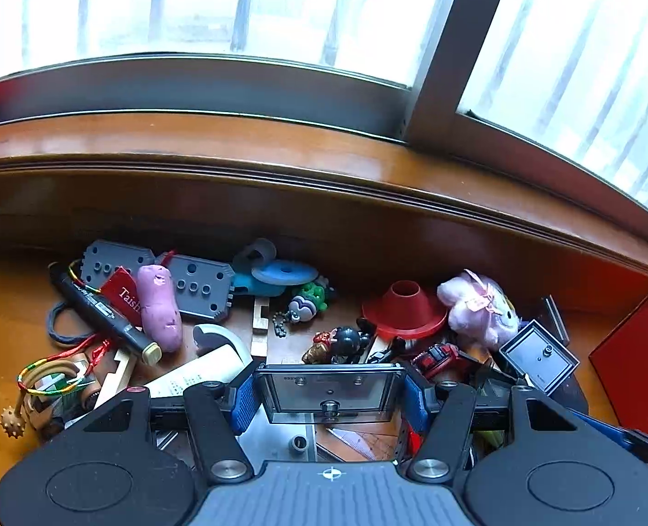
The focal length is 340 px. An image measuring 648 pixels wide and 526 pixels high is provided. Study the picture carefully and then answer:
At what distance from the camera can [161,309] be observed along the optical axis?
0.684ft

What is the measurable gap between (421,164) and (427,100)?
0.066 metres

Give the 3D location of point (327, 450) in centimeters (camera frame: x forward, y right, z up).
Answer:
(19.4, 0.2, -11.8)

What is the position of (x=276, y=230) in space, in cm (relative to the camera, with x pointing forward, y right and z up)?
(26.1, -3.6, 2.5)

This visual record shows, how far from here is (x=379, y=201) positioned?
0.249 m

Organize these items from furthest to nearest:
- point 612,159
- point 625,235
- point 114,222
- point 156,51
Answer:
point 612,159, point 625,235, point 156,51, point 114,222

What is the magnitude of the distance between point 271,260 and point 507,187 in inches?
9.94

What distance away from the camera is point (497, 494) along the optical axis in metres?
0.043

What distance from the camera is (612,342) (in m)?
0.277

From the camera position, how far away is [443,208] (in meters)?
0.259

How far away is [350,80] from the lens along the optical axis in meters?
0.311

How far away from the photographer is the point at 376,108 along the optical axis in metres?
0.328

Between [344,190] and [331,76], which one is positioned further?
[331,76]

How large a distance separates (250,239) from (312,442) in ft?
0.519

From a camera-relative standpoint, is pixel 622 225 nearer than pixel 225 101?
No

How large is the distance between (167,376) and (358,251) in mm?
173

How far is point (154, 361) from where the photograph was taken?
19.1 cm
